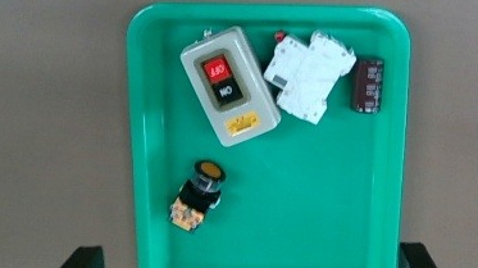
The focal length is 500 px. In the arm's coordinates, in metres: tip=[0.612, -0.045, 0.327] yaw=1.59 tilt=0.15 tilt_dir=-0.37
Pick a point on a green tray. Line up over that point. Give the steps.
Green tray: at (297, 245)
Spot straight below the gripper: (292, 62)
Error right in the picture ≈ 0.001 m
Error up in the picture ≈ -0.207 m
Picture right, in the arm's axes = (cos(yaw), sin(yaw)) = (cos(1.59), sin(1.59)) = (-0.019, 1.000)
Picture up, in the arm's axes = (-sin(yaw), cos(yaw)) = (-1.000, -0.019)
Move = error right × picture right + error up × picture up = 0.001 × (-0.019, 1.000) + (-0.207) × (-1.000, -0.019) = (0.207, 0.005) m
Goal = tip + move = (0.612, -0.045) + (0.207, 0.005) = (0.819, -0.040) m
Length of the move = √(0.207² + 0.005²) = 0.207 m
Lined up before the move (within 0.02 m)? 0.207 ≥ 0.02, so no
